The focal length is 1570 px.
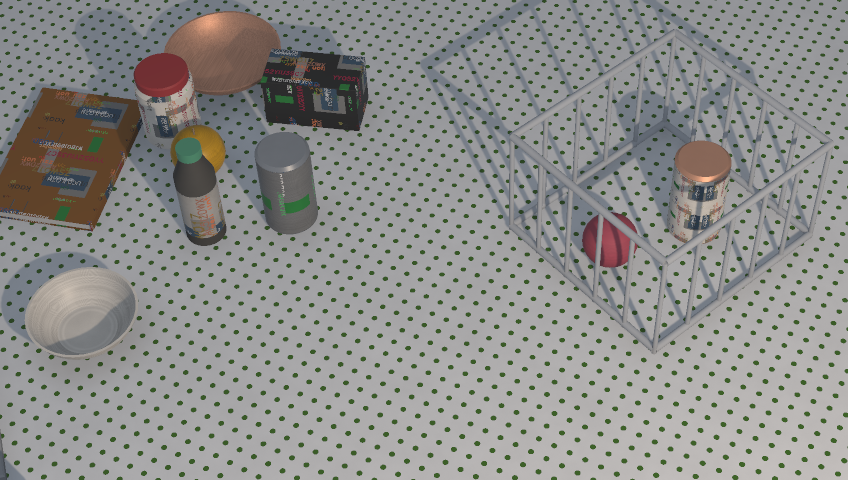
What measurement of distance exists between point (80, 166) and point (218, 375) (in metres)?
0.381

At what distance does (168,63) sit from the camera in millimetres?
1994

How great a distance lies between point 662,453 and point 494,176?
450 mm

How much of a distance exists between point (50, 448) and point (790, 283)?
0.880 m

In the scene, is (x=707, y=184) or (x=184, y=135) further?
(x=184, y=135)

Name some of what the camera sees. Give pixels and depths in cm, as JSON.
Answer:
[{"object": "jar", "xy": [165, 97], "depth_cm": 197.7}, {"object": "bottle", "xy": [198, 194], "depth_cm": 187.1}]

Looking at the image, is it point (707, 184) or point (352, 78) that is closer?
point (707, 184)

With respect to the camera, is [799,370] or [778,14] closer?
[799,370]

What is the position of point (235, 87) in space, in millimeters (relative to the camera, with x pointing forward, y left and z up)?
(2114, 253, 205)

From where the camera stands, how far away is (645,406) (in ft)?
5.803

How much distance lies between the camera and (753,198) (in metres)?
1.737

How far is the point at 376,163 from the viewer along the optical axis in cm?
202.2

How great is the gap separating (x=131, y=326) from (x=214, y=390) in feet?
0.402

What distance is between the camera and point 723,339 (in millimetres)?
1824

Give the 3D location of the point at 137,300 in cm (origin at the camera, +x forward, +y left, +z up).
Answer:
(184.2, 33.5, -7.1)

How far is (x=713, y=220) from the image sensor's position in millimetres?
1883

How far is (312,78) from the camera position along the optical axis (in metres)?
2.018

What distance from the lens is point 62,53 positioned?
2.176 m
